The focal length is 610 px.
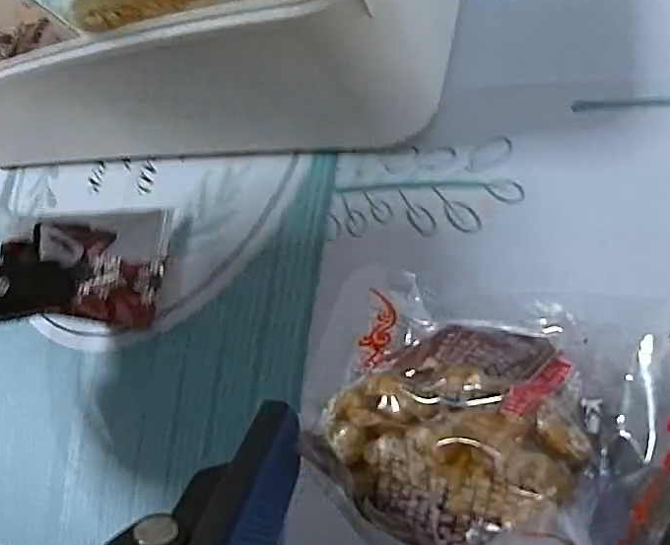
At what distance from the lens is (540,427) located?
0.10m

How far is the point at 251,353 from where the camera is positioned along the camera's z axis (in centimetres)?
21.7

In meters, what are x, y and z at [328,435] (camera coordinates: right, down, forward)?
(-0.002, 0.031, 0.112)

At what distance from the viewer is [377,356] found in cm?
12.1

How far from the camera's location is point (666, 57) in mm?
190

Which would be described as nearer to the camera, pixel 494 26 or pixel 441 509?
pixel 441 509

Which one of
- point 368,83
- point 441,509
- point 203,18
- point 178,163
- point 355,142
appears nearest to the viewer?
point 441,509

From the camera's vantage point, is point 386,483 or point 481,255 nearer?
point 386,483

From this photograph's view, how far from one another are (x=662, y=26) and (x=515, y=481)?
191 millimetres

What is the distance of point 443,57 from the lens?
21.1 cm

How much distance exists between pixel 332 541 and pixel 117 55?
17.1cm

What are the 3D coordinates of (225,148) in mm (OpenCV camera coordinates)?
(-46, -51, 245)

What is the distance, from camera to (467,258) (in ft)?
0.64

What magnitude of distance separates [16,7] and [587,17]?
35.4 centimetres

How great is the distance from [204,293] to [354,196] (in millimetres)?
70

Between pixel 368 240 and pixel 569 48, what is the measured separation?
108 mm

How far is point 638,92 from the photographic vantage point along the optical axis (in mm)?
190

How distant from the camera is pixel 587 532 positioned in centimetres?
8.7

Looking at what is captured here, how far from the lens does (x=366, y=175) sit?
22.3cm

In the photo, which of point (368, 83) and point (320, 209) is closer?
point (368, 83)

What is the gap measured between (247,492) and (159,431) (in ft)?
0.48

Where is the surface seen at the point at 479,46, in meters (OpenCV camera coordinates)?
(0.056, -0.090, 0.224)

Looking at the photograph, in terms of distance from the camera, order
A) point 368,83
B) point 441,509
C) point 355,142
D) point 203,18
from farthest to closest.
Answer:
point 355,142 > point 368,83 > point 203,18 > point 441,509
